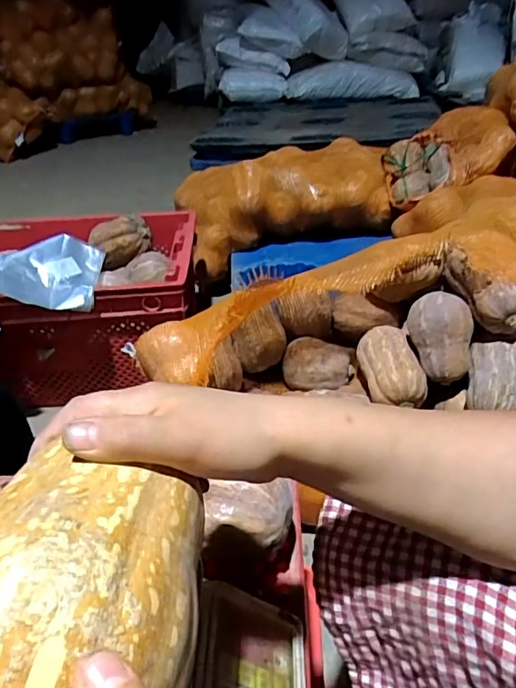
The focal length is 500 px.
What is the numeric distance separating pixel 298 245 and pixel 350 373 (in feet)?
2.10

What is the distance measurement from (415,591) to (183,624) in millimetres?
188

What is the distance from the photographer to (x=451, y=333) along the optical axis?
2.674 feet

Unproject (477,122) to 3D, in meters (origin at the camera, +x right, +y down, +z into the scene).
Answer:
(0.613, -0.619, 1.387)

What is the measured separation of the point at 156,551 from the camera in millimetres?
197

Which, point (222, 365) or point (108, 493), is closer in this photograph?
point (108, 493)

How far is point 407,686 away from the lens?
0.36 meters

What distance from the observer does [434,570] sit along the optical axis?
12.45 inches

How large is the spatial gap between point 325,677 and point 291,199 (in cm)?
112.7

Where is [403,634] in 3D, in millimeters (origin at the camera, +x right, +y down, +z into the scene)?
(97, 194, 331)

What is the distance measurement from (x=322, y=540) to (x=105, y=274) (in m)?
0.86

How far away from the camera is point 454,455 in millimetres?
268

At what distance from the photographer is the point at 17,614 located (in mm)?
156

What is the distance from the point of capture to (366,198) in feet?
4.66

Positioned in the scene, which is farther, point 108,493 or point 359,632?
point 359,632

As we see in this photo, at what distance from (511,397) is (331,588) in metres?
0.54

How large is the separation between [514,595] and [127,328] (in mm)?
876

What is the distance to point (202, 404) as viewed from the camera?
0.24m

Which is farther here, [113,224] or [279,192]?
[279,192]

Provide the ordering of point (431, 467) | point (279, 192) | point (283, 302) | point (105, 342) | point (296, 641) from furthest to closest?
point (279, 192)
point (105, 342)
point (283, 302)
point (296, 641)
point (431, 467)

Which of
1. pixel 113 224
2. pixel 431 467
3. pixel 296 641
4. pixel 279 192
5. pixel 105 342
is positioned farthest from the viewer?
pixel 279 192

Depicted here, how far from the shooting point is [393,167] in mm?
1463

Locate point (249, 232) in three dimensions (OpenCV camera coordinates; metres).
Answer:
(-0.025, -0.327, 1.451)
